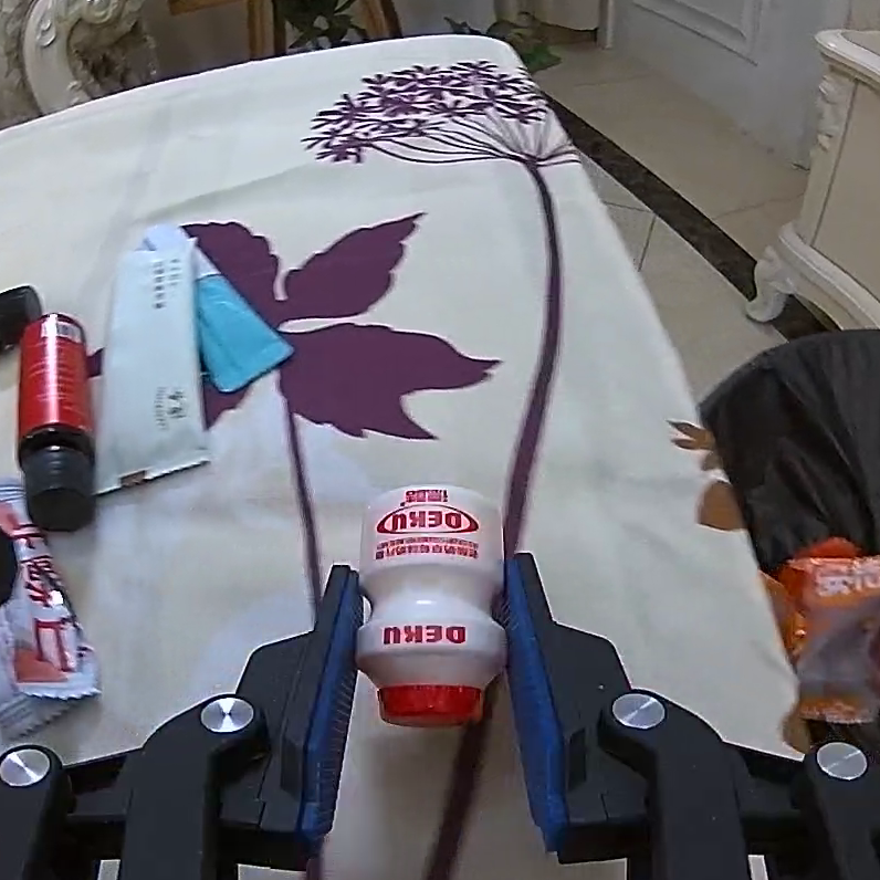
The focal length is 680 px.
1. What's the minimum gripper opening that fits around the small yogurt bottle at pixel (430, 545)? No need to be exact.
Maybe 2 cm.
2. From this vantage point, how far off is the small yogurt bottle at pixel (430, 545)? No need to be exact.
Looks like 11 cm.
